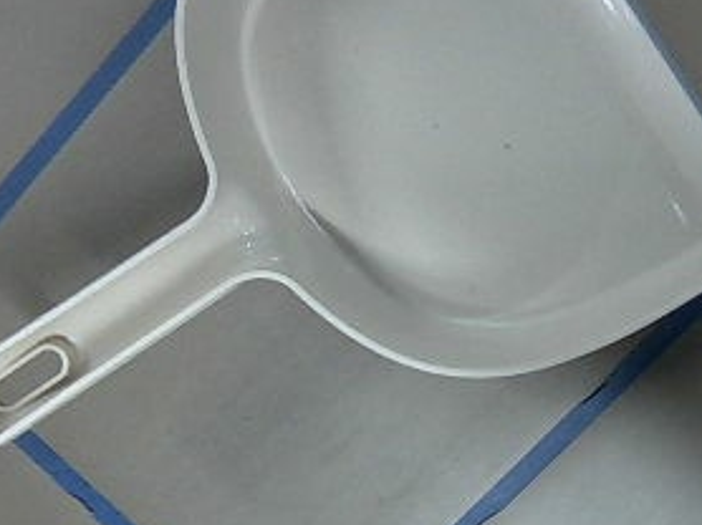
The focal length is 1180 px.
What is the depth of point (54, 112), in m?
0.482
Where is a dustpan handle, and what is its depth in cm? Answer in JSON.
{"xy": [21, 379], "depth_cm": 42.1}
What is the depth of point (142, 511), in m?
0.509
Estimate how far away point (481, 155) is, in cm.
46.9
